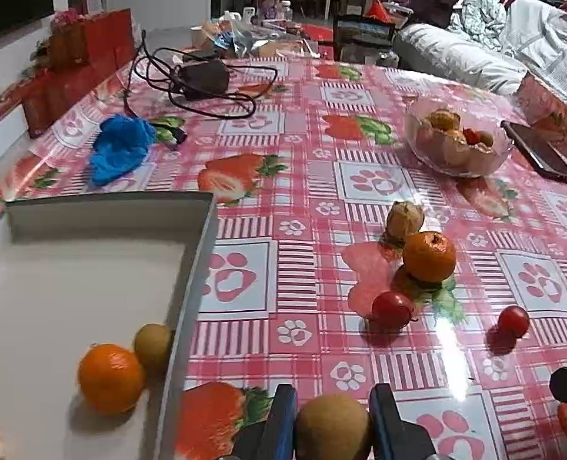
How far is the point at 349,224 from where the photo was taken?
284 mm

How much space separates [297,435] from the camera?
93 mm

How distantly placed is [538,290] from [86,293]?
343 mm

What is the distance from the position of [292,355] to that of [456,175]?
0.882 ft

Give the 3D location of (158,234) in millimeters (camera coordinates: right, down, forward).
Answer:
(-96, 1, 267)

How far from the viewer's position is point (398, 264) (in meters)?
0.253

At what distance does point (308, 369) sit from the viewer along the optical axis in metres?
0.188

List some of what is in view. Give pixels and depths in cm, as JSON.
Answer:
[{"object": "pink plaid cloth", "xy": [429, 189], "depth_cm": 33.1}, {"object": "brown round fruit", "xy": [333, 437], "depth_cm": 8.8}, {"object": "husky brown fruit", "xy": [404, 218], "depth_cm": 25.9}]

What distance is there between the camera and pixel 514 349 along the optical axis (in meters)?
0.195

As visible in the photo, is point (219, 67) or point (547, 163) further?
point (219, 67)

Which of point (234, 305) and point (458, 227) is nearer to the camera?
point (234, 305)

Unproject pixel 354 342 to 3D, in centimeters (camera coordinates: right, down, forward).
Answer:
(4.2, 6.5, 20.2)

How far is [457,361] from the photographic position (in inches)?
7.47

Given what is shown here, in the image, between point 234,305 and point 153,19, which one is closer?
point 234,305

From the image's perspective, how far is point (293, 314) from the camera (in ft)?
0.710

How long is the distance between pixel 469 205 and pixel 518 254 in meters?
0.071

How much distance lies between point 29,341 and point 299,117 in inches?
14.62

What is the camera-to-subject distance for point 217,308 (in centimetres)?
22.1
